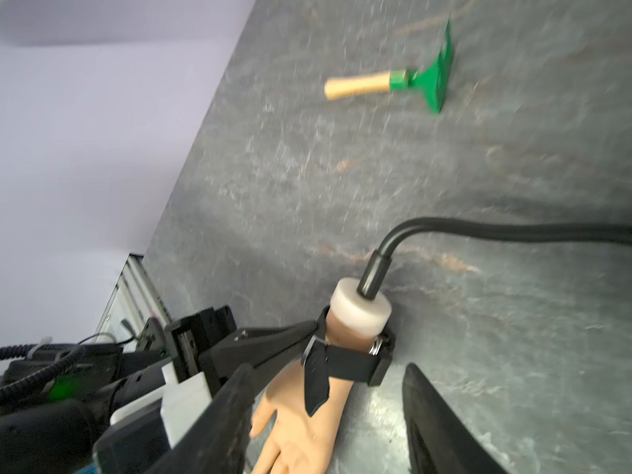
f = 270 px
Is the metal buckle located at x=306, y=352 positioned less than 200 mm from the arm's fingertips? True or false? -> true
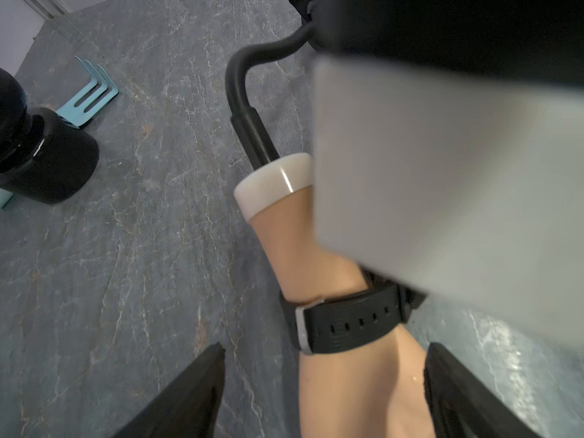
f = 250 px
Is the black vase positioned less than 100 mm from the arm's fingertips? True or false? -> false
